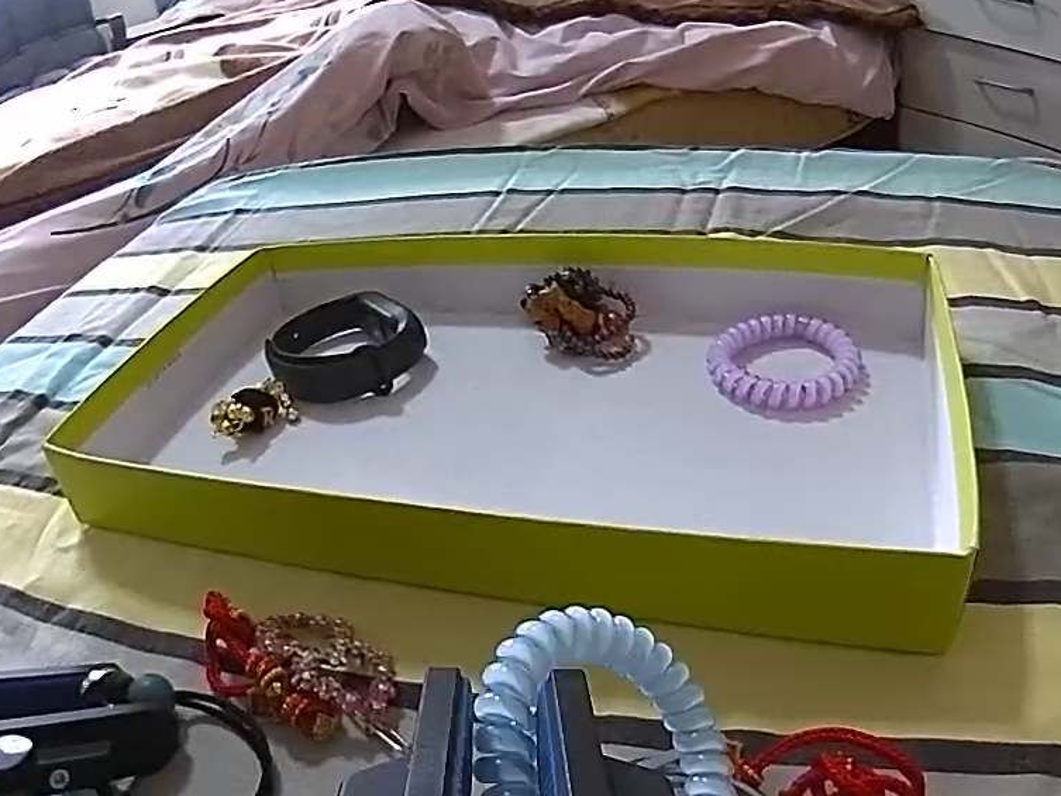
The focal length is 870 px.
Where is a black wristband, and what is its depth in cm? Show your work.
Pixel: (364, 369)
Edges: (271, 368), (424, 330)
Size in pixels = √((424 − 271)² + (368 − 330)²) = 158 px
Actual size ≈ 5.8 cm
Depth = focal length × actual size / size in pixels = 870 × 5.8 / 158 = 31.9 cm
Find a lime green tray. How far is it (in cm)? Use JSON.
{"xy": [513, 471], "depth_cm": 26.5}
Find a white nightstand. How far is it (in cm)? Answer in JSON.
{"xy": [1046, 51], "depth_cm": 92.9}
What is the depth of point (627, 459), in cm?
26.0
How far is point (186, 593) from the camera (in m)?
0.249
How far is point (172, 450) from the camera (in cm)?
30.8
